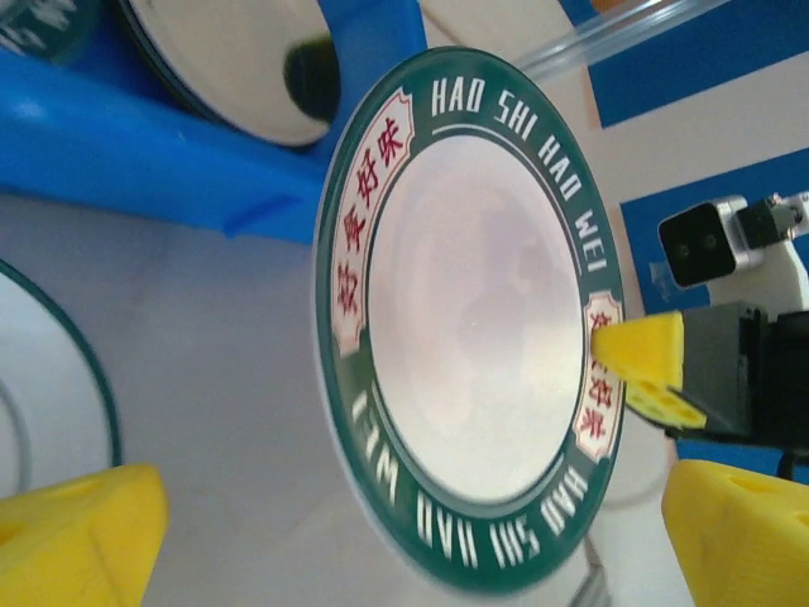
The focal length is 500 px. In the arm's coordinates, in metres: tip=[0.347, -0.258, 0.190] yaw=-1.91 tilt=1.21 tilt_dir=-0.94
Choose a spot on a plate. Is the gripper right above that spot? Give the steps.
Plate: pixel (468, 277)
Spot straight below the gripper: (31, 511)
Gap right in the picture ≈ 0.062 m
Gap up in the picture ≈ 0.076 m
Picture right, in the arm's axes = (cos(yaw), sin(yaw)) = (cos(-1.91), sin(-1.91)) = (-0.333, -0.943)
Picture up, in the arm's axes = (-sin(yaw), cos(yaw)) = (0.943, -0.333)
Move = gap right × picture right + gap up × picture up = 0.062 × (-0.333, -0.943) + 0.076 × (0.943, -0.333) = (0.051, -0.084) m
Target = tip + move = (0.347, -0.258) + (0.051, -0.084) = (0.398, -0.342) m
Distance to move = √(0.051² + (-0.084)²) = 0.098 m
Lined up (within 0.02 m)? 0.098 ≥ 0.02, so no
